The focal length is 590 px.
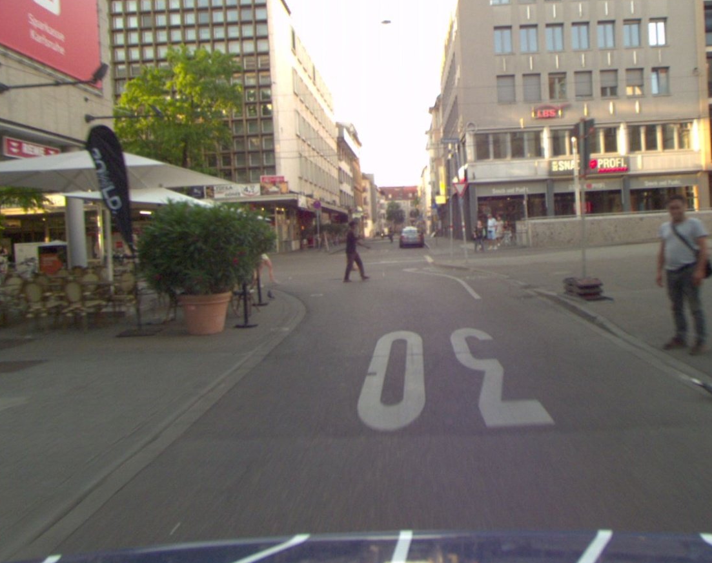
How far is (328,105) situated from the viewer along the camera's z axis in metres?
60.6

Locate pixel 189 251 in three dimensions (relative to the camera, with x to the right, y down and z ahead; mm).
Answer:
(-2206, -432, 8183)

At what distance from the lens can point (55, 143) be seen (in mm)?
14078

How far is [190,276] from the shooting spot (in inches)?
326

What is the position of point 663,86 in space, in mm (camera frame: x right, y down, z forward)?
(19900, -12570, 35444)

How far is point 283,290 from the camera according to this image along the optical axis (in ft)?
53.6

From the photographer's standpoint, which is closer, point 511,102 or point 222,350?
point 222,350

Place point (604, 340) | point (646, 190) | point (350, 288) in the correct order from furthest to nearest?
1. point (646, 190)
2. point (350, 288)
3. point (604, 340)

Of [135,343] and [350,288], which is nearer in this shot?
[135,343]

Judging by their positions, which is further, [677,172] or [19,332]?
[677,172]

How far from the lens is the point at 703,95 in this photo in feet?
114

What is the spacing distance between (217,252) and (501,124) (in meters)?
31.8

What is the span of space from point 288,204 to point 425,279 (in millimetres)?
27158

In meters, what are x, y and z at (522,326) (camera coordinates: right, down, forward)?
(2.54, 0.66, 8.72)

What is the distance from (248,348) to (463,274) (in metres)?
9.98

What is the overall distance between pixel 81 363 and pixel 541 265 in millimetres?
13575

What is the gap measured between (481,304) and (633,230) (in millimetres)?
22102

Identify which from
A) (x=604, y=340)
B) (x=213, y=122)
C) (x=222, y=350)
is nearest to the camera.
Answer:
(x=604, y=340)

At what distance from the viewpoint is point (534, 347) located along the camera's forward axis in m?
7.32

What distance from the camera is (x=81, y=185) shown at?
1307cm

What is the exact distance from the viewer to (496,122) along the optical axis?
120ft

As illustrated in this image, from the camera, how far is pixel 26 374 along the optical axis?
7.45 m

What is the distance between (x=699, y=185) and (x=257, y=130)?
28.9 metres
